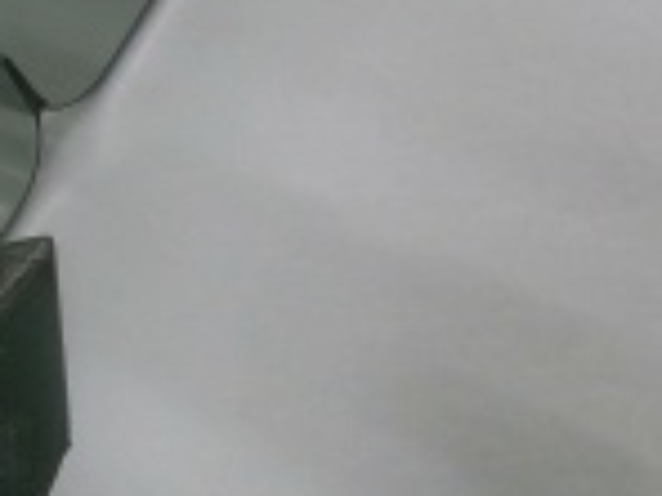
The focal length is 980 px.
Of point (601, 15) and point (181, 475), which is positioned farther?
point (601, 15)

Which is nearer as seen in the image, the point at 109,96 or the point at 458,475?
the point at 458,475

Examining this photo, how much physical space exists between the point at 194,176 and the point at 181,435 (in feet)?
0.15

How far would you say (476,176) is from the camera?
15.9 cm

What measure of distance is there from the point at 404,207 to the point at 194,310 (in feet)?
0.12

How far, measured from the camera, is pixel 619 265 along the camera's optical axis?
149 millimetres

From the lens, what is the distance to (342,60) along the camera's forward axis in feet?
0.56

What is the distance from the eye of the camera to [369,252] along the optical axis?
15.6 centimetres

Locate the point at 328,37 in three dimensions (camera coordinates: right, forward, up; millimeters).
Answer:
(0, 174, 37)

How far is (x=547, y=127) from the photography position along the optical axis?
0.528 ft

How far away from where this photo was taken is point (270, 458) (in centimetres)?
14.4

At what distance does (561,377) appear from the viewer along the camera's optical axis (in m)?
0.14

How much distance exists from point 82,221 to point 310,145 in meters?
0.04

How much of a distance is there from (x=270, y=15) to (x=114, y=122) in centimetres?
3.4

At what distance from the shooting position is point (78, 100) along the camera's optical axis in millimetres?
175

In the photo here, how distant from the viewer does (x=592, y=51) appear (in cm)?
16.6

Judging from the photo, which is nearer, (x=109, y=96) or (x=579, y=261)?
(x=579, y=261)

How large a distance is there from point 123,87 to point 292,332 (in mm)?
58

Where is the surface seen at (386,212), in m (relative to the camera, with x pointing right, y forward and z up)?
(0.009, 0.159, 0.006)

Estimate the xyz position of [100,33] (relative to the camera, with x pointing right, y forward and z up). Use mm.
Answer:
(-40, 170, 37)
